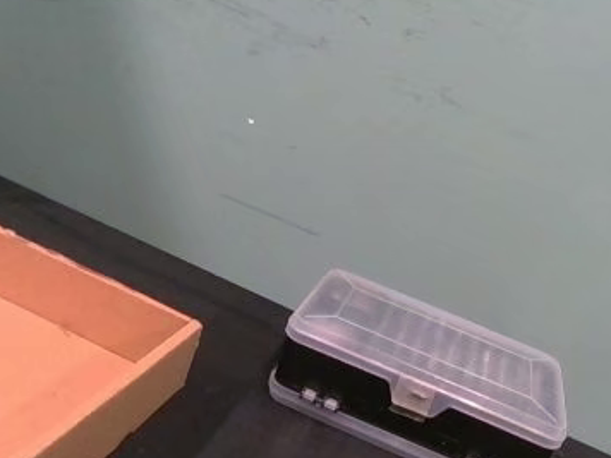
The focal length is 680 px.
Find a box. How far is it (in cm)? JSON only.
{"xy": [414, 379], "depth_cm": 34.6}
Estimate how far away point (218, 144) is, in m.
0.732
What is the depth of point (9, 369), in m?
0.321
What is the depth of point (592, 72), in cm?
58.6
